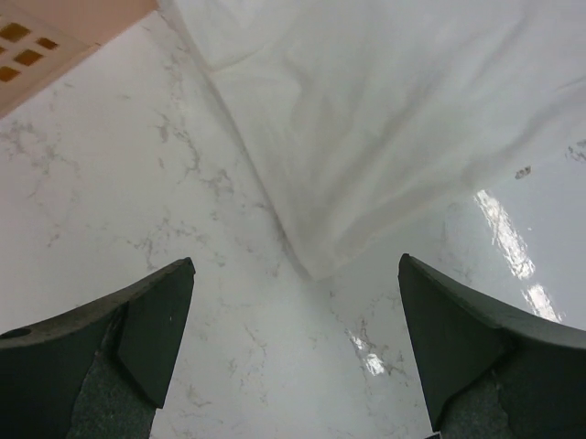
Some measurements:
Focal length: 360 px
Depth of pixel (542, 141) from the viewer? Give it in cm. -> 22.2
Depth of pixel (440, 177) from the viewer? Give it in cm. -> 23.2
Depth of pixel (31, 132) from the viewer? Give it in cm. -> 27.0
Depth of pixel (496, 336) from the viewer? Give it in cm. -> 7.5
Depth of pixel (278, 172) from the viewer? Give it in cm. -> 24.6
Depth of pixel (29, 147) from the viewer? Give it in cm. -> 27.1
